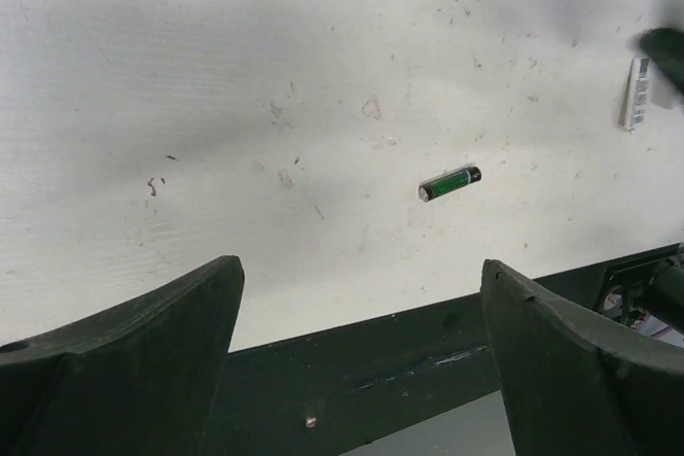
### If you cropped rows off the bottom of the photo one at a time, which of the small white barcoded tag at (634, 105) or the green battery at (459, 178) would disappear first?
The green battery

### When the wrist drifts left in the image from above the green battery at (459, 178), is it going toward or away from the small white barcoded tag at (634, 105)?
Away from

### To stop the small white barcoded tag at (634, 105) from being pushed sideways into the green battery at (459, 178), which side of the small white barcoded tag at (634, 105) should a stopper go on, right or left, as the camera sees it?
Left

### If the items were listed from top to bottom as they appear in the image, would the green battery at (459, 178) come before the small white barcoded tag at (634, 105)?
No

